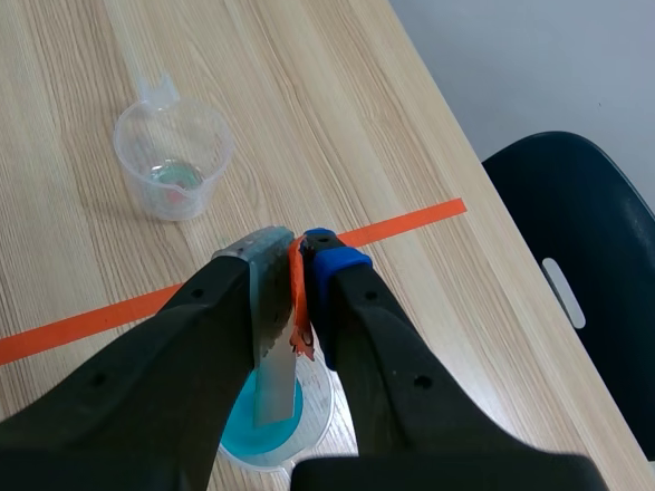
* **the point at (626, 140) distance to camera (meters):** 0.959
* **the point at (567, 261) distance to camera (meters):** 0.593
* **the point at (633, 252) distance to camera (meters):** 0.536
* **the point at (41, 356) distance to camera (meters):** 0.355
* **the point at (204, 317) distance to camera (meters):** 0.083
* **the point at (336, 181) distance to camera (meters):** 0.507
